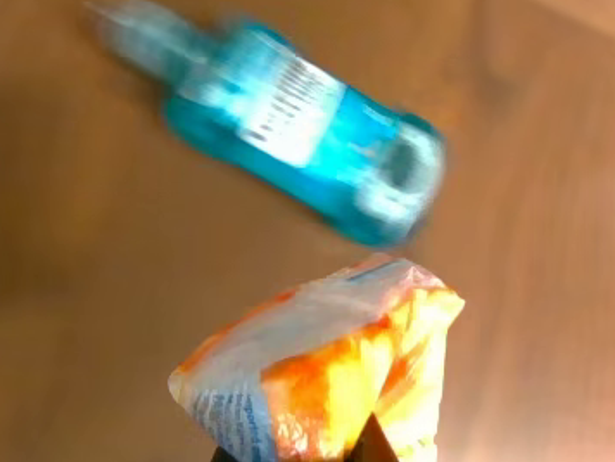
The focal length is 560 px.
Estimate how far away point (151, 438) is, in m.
0.259
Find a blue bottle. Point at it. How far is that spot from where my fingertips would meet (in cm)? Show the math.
Where the fingertips would meet: pixel (289, 461), depth ≈ 9.5 cm
Blue bottle: pixel (296, 128), depth ≈ 27.5 cm
Forward = object depth - fingertip depth = 27.5 - 9.5 = 18.0 cm
Right of the fingertips ≈ 0.3 cm
Down from the fingertips ≈ -9.7 cm
Distance = √(forward² + right² + down²) = √(18.0² + 0.3² + (-9.7)²) = 20.4 cm
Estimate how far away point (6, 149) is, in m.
0.264
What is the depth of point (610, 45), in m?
0.407
